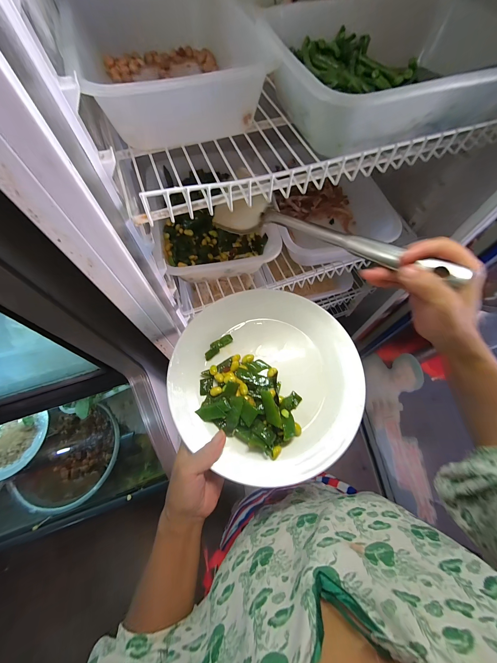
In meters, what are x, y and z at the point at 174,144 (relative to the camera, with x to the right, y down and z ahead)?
(-0.088, -0.225, 0.295)

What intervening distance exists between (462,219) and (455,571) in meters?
0.50

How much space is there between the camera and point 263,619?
18.8 centimetres

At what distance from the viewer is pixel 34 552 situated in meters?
1.20

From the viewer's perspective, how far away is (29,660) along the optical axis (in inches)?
43.79

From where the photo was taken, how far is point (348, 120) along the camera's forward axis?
0.776 ft

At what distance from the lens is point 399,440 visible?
0.78 meters

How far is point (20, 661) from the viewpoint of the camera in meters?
1.09

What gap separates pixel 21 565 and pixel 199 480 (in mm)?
1648

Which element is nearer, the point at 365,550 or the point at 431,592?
the point at 431,592

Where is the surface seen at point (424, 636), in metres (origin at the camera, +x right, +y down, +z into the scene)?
(0.109, 0.189, 0.152)

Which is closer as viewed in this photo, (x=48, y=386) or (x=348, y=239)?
(x=348, y=239)

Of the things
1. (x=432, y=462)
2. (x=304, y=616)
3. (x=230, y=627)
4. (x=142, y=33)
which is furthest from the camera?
(x=432, y=462)

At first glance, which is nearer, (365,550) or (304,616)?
(304,616)

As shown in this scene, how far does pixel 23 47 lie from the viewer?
14.9 centimetres

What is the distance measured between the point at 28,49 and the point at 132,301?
0.597ft

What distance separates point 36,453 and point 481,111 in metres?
1.23

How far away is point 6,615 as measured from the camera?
1103 millimetres

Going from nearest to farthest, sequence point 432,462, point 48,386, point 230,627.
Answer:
point 230,627 < point 48,386 < point 432,462

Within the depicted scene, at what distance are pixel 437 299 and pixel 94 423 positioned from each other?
1.03m

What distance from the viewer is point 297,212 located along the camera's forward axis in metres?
0.50

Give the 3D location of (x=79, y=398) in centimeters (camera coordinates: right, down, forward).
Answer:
(-51.5, 20.2, 74.6)

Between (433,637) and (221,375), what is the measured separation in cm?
26.1
